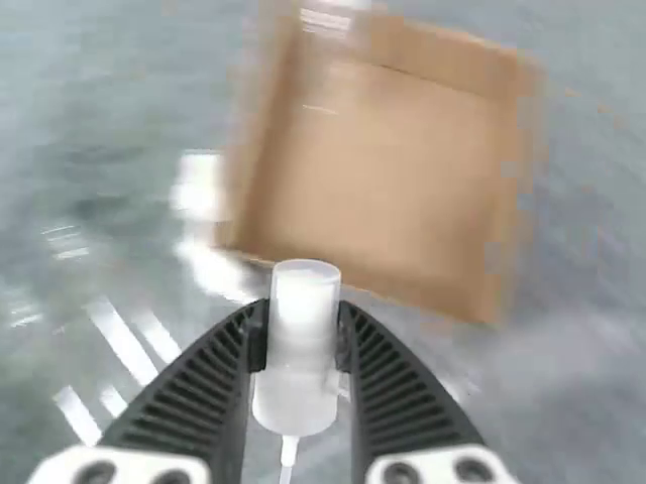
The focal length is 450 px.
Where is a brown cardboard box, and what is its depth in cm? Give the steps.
Position in the image: (380, 158)
Endpoints: (250, 114), (517, 192)
Apparent size = √((517 − 250)² + (192 − 114)²) = 278 px
Real size ≈ 18.7 cm
Depth = focal length × real size / apparent size = 450 × 18.7 / 278 = 30.3 cm
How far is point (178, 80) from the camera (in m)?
0.301
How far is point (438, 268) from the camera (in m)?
0.305
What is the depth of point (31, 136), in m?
0.290
